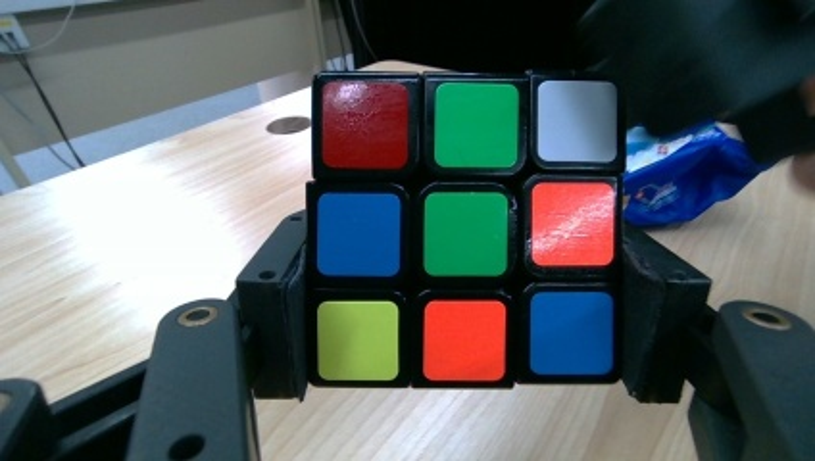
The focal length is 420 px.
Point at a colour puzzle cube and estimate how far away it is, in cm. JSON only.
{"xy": [466, 273], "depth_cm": 8.2}
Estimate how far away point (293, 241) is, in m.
0.087
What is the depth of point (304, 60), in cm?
183.8
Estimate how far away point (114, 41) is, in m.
1.246
